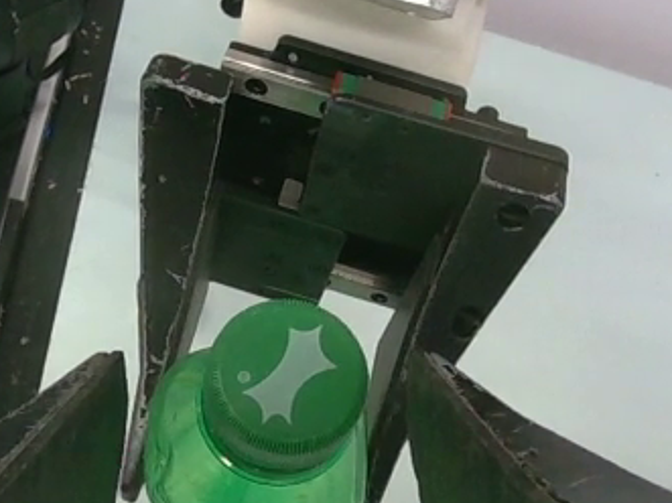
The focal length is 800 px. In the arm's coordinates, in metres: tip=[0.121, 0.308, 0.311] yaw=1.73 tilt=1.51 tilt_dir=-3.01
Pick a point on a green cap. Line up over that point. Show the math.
Green cap: pixel (287, 380)
Spot straight below the gripper: (264, 368)
Error right in the image ≈ 0.002 m
Error up in the image ≈ -0.005 m
Image right, in the arm's axes = (cos(yaw), sin(yaw)) = (cos(1.73), sin(1.73)) = (-0.159, 0.987)
Image up, in the arm's axes = (-sin(yaw), cos(yaw)) = (-0.987, -0.159)
Move = error right × image right + error up × image up = 0.002 × (-0.159, 0.987) + (-0.005) × (-0.987, -0.159) = (0.005, 0.003) m
Target = tip + move = (0.121, 0.308) + (0.005, 0.003) = (0.126, 0.311) m
Length of the move = √(0.005² + 0.003²) = 0.006 m
Lined up to begin with (within 0.02 m)? 0.006 < 0.02, so yes
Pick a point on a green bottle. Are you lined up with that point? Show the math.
Green bottle: pixel (254, 451)
Spot straight below the gripper: (264, 368)
Error right in the image ≈ -0.001 m
Error up in the image ≈ -0.016 m
Image right, in the arm's axes = (cos(yaw), sin(yaw)) = (cos(1.73), sin(1.73)) = (-0.159, 0.987)
Image up, in the arm's axes = (-sin(yaw), cos(yaw)) = (-0.987, -0.159)
Move = error right × image right + error up × image up = -0.001 × (-0.159, 0.987) + (-0.016) × (-0.987, -0.159) = (0.016, 0.002) m
Target = tip + move = (0.121, 0.308) + (0.016, 0.002) = (0.137, 0.310) m
Length of the move = √(0.016² + 0.002²) = 0.016 m
Lined up (within 0.02 m)? 0.016 < 0.02, so yes
